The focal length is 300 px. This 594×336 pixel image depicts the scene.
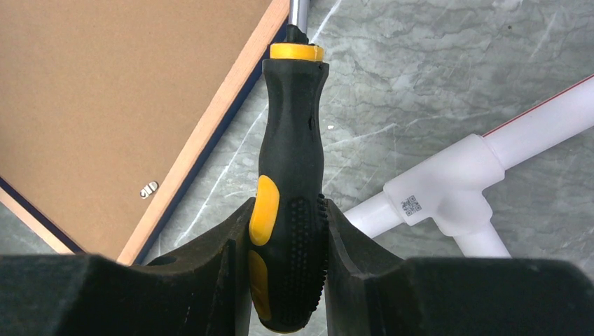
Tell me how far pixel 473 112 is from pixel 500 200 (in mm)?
64

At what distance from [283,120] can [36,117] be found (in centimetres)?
31.2

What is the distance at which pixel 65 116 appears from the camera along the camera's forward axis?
0.909ft

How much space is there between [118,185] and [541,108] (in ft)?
1.08

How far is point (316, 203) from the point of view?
0.11 metres

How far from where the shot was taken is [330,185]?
237mm

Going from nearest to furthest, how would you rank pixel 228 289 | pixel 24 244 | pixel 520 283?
1. pixel 520 283
2. pixel 228 289
3. pixel 24 244

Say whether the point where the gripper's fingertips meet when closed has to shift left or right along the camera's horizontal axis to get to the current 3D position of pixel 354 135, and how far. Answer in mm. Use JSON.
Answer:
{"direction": "right", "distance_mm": 44}

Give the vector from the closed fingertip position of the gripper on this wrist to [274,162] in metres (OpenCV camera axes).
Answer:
(-0.004, -0.020, -0.048)

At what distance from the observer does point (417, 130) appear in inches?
8.41

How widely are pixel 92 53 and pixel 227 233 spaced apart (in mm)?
252

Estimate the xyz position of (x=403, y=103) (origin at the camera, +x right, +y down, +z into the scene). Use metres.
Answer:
(0.071, -0.044, 0.213)

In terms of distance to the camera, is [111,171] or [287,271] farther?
[111,171]

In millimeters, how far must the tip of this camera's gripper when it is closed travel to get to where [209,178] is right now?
137

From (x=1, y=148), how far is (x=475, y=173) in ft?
1.41

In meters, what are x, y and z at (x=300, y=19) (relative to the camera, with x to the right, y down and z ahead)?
(-0.001, -0.046, 0.095)

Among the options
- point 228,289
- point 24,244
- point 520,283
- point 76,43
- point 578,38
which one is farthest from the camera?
point 24,244

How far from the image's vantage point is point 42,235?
30.8 cm

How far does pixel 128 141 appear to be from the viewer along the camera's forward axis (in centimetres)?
26.5

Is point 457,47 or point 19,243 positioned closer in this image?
point 457,47

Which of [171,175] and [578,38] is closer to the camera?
[578,38]

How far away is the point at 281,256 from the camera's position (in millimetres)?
103

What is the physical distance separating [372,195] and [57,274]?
21.4 cm

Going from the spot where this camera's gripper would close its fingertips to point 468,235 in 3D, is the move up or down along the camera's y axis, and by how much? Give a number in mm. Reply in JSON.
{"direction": "down", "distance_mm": 25}

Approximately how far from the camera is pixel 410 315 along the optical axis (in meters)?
0.04

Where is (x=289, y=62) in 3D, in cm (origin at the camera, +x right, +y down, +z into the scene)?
(-0.4, -3.2, 9.4)

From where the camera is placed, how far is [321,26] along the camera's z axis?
8.50 inches
